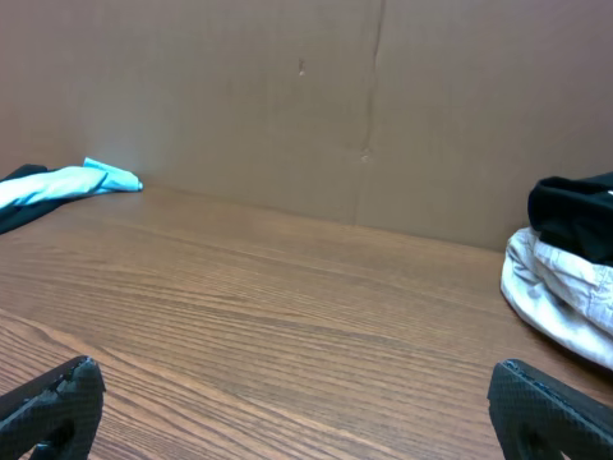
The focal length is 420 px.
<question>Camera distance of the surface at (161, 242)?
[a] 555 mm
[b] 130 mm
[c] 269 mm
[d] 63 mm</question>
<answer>[a]</answer>
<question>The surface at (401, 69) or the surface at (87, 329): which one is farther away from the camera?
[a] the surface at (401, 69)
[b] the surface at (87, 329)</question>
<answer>[a]</answer>
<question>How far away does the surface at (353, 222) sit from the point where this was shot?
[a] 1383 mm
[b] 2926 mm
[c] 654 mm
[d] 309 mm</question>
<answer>[c]</answer>
